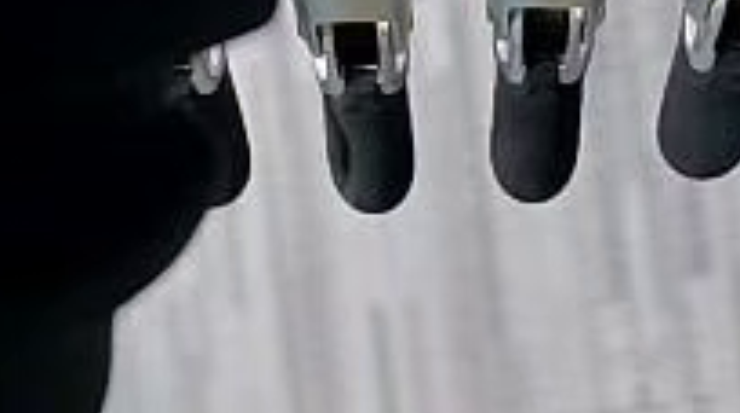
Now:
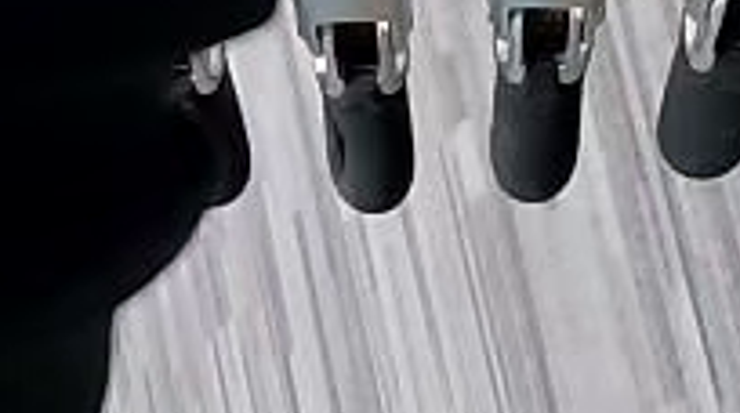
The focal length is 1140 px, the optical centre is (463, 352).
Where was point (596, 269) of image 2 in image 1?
hidden
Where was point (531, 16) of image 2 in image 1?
on the gripper
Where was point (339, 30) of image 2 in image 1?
on the gripper
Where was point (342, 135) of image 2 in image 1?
on the gripper
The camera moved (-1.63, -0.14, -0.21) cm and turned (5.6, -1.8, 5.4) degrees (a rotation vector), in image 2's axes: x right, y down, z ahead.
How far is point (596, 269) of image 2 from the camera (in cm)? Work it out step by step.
In image 1: hidden, so can't triangulate
Estimated depth ≈ 84.5 cm
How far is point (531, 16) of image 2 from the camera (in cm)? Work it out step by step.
In image 1: it moves with the camera, so can't triangulate
Estimated depth ≈ 15.4 cm
